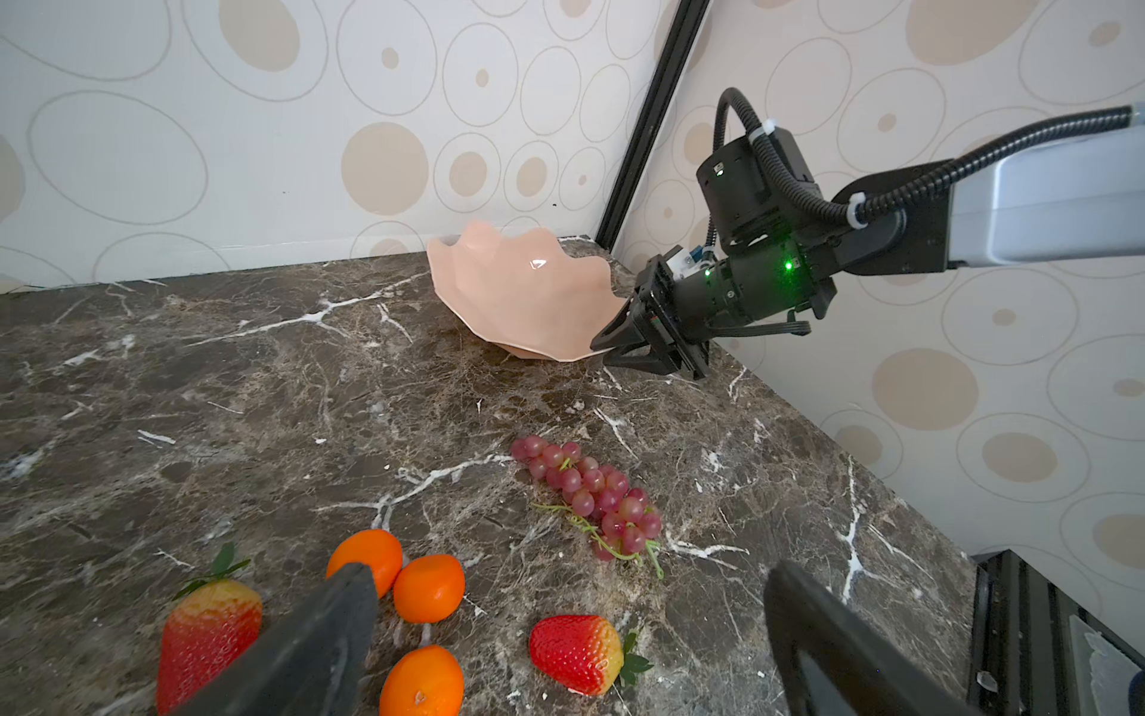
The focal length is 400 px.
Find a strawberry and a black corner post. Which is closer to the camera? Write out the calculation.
Strawberry: pixel (578, 652), depth ≈ 25.0 cm
Black corner post: pixel (626, 195), depth ≈ 75.5 cm
Depths: 25.0 < 75.5
Closer: strawberry
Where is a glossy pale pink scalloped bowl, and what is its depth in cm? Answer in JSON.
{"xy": [534, 299], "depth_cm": 54.8}
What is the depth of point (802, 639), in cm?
8.0
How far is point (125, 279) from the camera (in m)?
0.386
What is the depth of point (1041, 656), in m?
0.388
